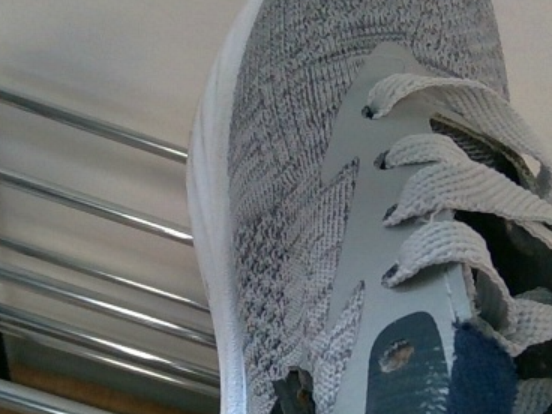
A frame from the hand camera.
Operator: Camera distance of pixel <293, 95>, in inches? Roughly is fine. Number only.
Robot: 5
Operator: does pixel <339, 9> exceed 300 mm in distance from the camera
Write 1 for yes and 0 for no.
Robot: 0
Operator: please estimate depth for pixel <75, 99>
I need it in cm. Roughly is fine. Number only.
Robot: 40
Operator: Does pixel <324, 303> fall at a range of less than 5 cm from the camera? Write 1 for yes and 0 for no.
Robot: 0
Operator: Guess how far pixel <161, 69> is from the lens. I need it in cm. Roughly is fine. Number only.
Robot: 38
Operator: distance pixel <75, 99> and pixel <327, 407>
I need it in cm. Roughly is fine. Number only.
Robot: 37
